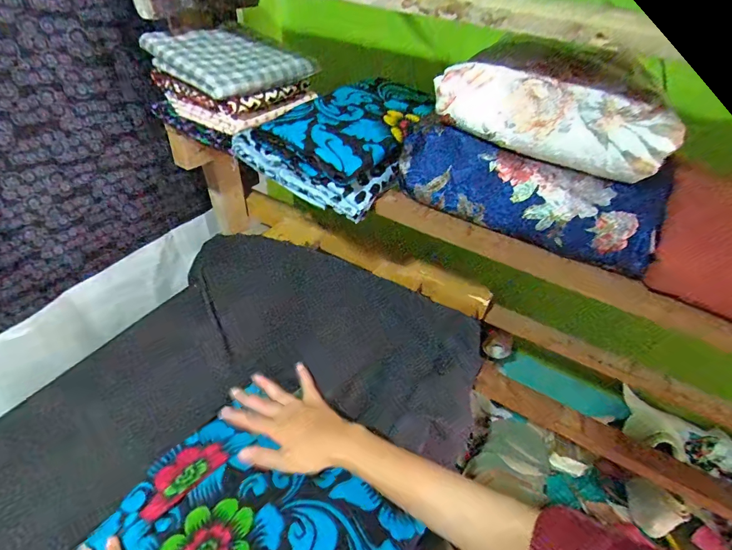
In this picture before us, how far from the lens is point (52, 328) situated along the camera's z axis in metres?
0.687

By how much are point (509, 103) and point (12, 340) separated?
83.0 cm

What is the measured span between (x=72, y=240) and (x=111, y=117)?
0.211 m

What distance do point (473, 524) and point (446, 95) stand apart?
428mm

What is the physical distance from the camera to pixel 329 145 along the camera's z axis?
1.496 feet

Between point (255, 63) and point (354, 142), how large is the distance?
207mm

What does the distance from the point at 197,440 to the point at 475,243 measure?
393 mm

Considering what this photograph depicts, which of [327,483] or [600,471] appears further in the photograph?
[600,471]

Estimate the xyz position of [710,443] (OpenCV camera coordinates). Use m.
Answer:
(0.639, 0.313, 0.711)

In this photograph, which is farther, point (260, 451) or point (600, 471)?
point (600, 471)

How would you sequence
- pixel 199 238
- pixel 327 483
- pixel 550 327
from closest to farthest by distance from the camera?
1. pixel 327 483
2. pixel 550 327
3. pixel 199 238

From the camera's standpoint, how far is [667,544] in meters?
0.643

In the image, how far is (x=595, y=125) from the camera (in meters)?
0.366

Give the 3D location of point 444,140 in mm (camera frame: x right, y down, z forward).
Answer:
(89, -154, 437)

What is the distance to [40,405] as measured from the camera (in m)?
0.467

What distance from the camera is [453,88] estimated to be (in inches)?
15.82

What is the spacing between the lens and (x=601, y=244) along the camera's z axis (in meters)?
0.395

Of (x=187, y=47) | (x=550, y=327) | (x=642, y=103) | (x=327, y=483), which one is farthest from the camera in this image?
(x=550, y=327)

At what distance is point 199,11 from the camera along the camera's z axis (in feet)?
1.771

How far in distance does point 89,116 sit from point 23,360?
428 mm

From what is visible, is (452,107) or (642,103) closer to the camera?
(642,103)

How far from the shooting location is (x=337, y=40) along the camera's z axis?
2.672ft

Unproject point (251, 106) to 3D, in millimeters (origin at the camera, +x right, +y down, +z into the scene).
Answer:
(-156, -230, 523)
